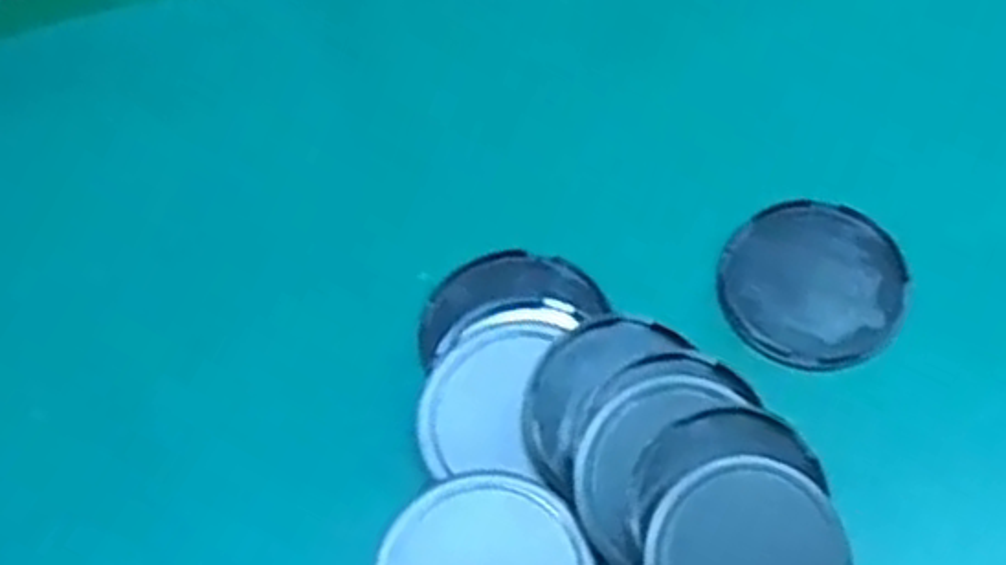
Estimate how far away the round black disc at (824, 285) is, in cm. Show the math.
Edges: (716, 285), (909, 285)
Actual span ~ 5.2 cm
Span in the image = 909 - 716 = 193 px
Focal length ~ 1250 px
Distance = focal length * actual span / span in the image = 1250 * 5.2 / 193 = 33.7 cm
